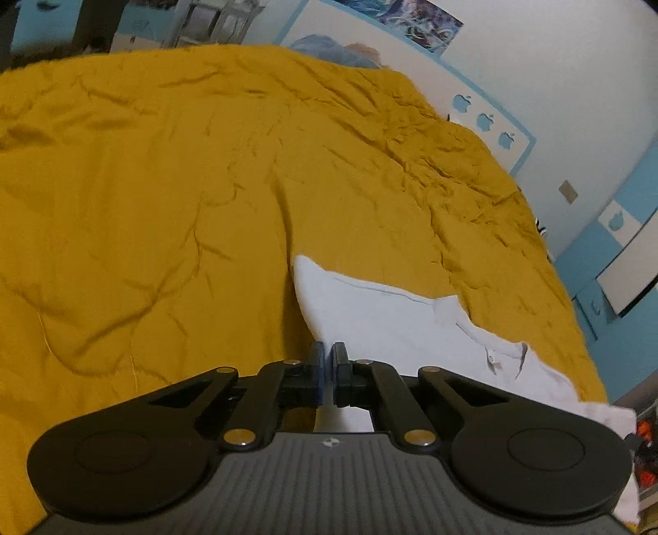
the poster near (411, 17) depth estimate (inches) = 47.1
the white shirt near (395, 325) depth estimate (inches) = 10.6
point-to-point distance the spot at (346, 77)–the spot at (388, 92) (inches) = 7.9
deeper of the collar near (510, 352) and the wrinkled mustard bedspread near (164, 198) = collar
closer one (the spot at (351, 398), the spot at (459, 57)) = spot at (351, 398)
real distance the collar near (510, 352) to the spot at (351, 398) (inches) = 14.4
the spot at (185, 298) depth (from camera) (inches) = 7.9
